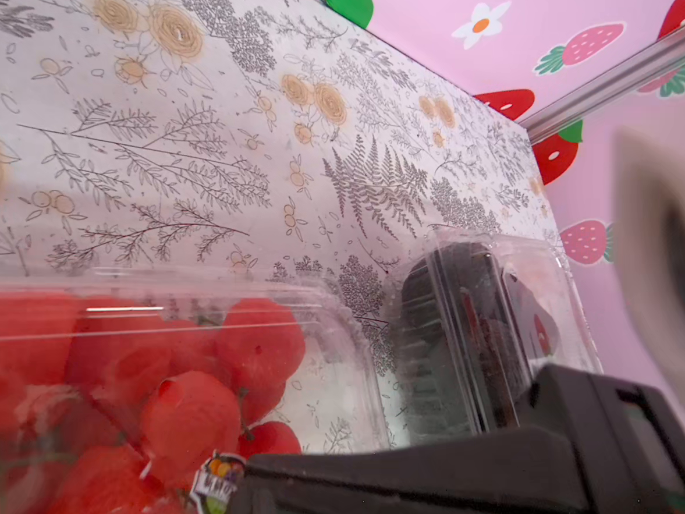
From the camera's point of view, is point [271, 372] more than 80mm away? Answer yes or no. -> Yes.
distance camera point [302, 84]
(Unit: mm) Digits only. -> 335
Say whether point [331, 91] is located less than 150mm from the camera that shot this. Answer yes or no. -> No.
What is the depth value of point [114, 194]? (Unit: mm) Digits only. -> 188
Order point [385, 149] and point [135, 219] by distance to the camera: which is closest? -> point [135, 219]
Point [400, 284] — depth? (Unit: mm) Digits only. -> 343
